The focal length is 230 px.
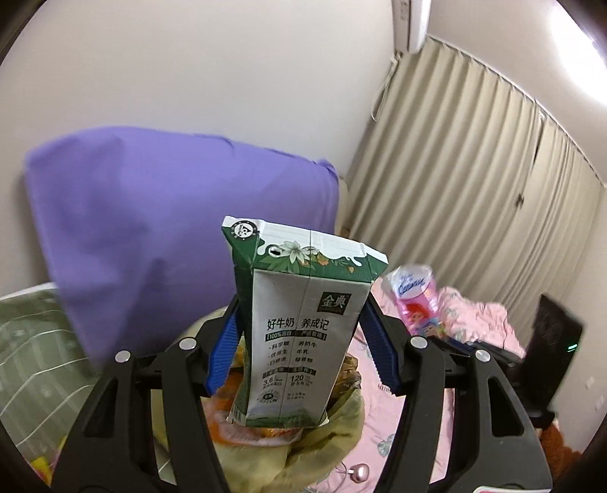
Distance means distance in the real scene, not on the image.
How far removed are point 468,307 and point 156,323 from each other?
166.3 centimetres

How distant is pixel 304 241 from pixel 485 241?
81.85 inches

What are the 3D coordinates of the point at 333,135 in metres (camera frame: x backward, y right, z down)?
(-1.036, 0.160, -0.524)

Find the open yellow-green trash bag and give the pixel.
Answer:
[304, 455]

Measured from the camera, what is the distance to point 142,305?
0.235 m

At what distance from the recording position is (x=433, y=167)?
1.559 m

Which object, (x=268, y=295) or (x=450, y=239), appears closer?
(x=268, y=295)

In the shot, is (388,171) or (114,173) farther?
(388,171)

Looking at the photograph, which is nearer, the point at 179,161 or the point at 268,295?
the point at 268,295

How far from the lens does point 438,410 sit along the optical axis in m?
0.041

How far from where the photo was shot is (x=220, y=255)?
35.2cm

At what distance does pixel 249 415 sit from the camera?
0.113 metres

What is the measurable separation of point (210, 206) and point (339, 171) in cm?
133.5

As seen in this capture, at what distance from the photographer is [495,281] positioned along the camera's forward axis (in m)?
1.503

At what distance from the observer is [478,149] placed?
1344 millimetres

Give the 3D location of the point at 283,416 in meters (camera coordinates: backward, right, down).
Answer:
(-0.118, -0.010, 0.109)

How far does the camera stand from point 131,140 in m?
0.214

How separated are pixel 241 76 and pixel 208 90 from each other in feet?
0.295
